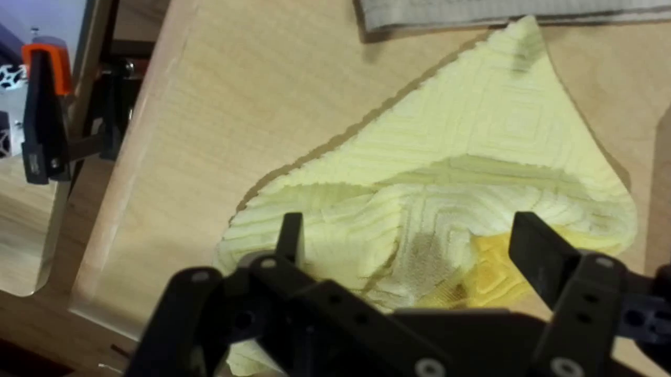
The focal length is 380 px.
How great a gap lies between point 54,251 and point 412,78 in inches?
14.66

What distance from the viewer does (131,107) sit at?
0.397 meters

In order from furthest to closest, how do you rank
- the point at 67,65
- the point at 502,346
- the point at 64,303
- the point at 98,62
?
the point at 64,303
the point at 98,62
the point at 67,65
the point at 502,346

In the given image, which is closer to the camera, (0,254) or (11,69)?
(11,69)

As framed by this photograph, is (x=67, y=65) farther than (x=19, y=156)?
No

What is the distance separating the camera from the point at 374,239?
0.898 feet

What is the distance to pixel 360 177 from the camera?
0.909ft

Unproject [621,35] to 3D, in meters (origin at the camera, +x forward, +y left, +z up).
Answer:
(0.248, -0.183, 0.100)

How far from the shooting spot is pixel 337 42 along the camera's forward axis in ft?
0.844

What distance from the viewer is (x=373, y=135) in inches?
10.53

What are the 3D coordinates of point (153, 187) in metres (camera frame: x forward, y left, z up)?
(0.299, 0.143, 0.002)

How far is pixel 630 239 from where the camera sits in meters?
0.258

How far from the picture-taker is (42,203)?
0.349 metres

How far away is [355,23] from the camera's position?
0.830 feet

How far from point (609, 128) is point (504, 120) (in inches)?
2.95

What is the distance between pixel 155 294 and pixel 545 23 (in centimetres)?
36.1

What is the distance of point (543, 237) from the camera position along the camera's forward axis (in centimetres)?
13.3

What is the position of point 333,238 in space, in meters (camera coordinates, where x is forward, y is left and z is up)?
(0.272, 0.003, -0.035)

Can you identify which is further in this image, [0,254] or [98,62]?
[0,254]

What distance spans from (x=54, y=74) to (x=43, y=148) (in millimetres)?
57

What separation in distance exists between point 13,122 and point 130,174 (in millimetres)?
112

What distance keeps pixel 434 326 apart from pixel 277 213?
0.200 meters

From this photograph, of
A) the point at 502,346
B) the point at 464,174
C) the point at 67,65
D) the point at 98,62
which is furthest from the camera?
the point at 98,62
